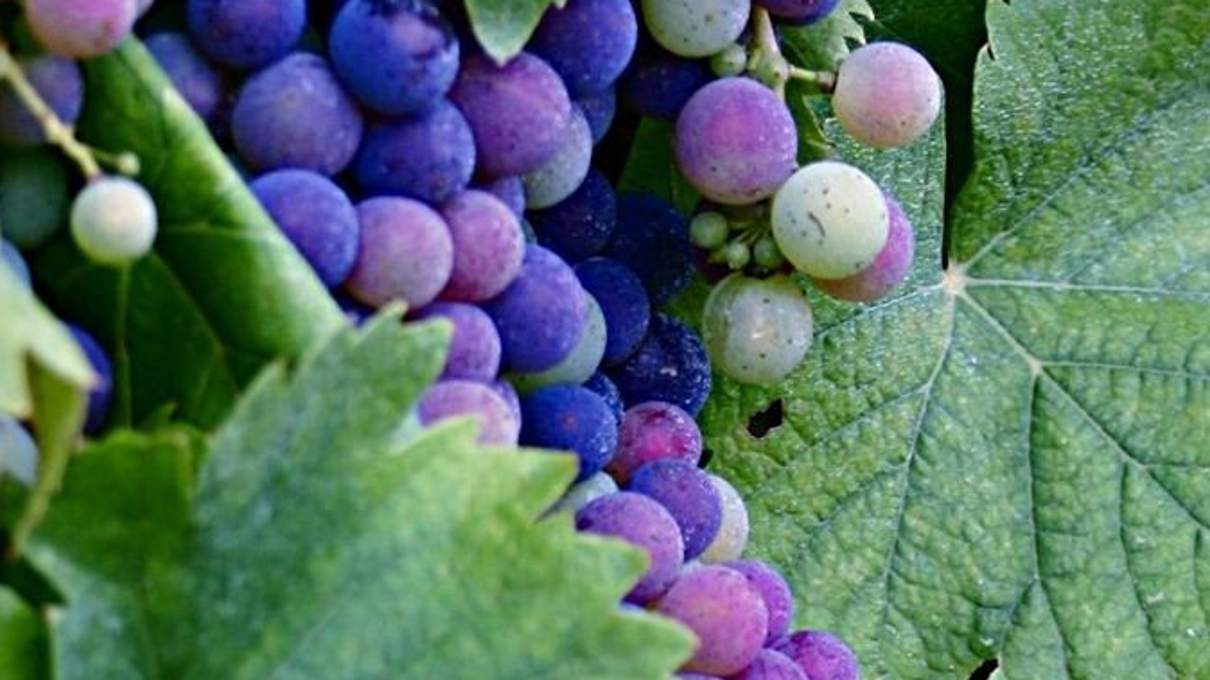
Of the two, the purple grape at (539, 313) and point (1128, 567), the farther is point (1128, 567).
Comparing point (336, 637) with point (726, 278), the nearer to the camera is point (336, 637).
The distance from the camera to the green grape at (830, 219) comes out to 16.3 inches.
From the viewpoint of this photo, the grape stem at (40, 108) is 14.3 inches away.
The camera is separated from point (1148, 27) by 18.7 inches.
